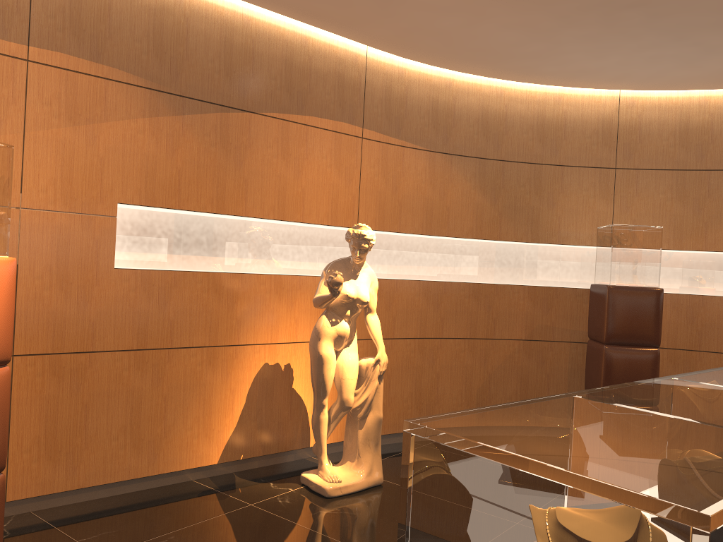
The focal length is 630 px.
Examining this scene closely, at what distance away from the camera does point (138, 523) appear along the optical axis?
360 centimetres

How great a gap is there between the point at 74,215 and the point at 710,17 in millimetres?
4250

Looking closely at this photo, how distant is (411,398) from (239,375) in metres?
1.72

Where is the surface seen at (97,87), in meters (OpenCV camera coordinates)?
(-1.59, -1.10, 3.77)

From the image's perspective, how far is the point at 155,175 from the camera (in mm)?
4025

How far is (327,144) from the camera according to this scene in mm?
4913

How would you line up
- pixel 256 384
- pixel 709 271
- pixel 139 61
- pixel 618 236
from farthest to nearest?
pixel 709 271 → pixel 618 236 → pixel 256 384 → pixel 139 61

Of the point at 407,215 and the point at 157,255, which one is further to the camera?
the point at 407,215

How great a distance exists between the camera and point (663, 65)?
16.8 ft

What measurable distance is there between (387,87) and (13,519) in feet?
13.4

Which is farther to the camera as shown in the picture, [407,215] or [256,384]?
[407,215]

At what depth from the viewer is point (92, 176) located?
377 cm

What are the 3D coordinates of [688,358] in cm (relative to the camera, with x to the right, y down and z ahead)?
(302, 80, 578)

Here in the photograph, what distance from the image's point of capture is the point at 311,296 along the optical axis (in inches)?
192

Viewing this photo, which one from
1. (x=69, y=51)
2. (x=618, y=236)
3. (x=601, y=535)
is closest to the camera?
(x=601, y=535)

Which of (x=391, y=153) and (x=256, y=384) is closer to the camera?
(x=256, y=384)

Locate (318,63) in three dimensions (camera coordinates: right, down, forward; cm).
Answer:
(-33, -160, 482)

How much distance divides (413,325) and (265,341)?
1.48 meters

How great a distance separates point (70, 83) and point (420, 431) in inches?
131

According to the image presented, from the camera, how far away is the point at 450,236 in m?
5.67

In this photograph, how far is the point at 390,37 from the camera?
15.7ft

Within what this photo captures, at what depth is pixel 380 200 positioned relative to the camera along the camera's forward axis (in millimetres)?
5288

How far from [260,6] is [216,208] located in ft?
4.73
